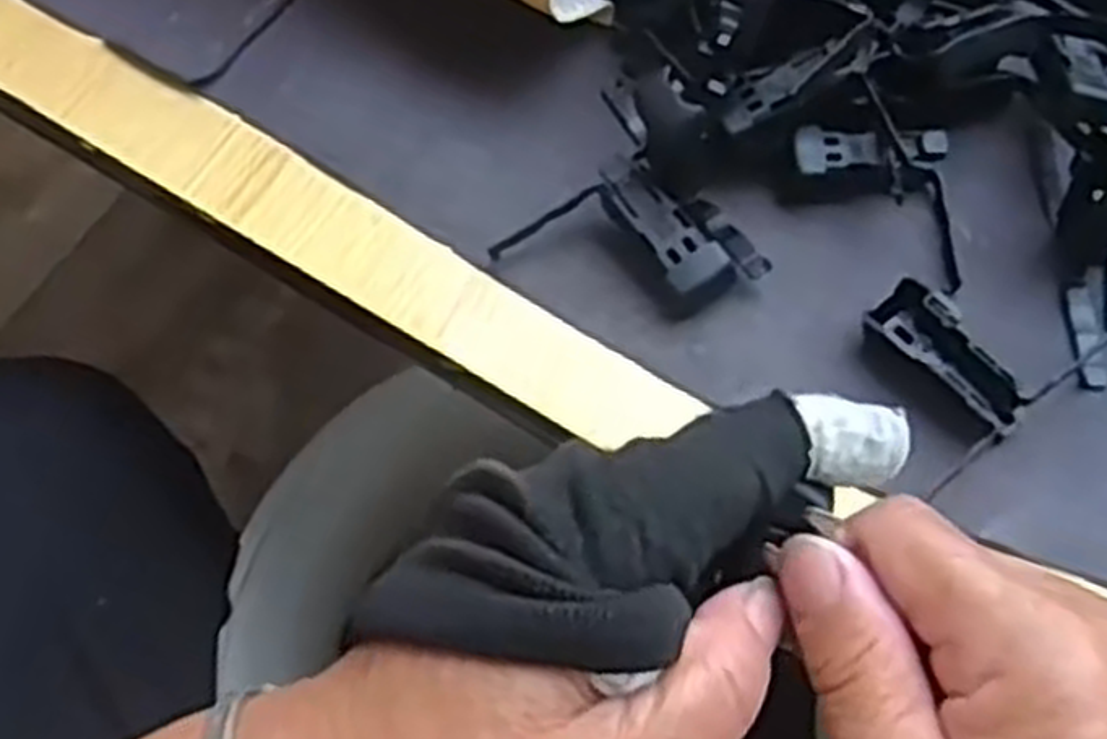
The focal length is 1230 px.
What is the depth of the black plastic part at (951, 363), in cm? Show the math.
Opposite edges: (886, 297), (1023, 412)
Physical span ~ 4.9 cm
Span in the image = sqrt((1023 - 886)**2 + (412 - 297)**2) = 179 px
Depth = focal length * physical span / span in the image = 1230 * 4.9 / 179 = 33.7 cm
